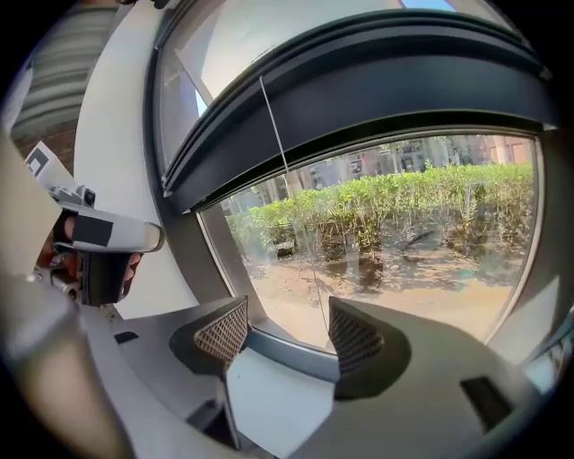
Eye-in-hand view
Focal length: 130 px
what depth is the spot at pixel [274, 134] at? 0.128 m
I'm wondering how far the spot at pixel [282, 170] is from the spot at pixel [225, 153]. 0.086 m
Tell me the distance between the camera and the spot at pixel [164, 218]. 0.338 m
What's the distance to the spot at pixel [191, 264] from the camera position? 0.403 m
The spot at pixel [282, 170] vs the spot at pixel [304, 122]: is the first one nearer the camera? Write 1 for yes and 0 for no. 0
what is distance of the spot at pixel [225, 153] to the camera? 0.166 m
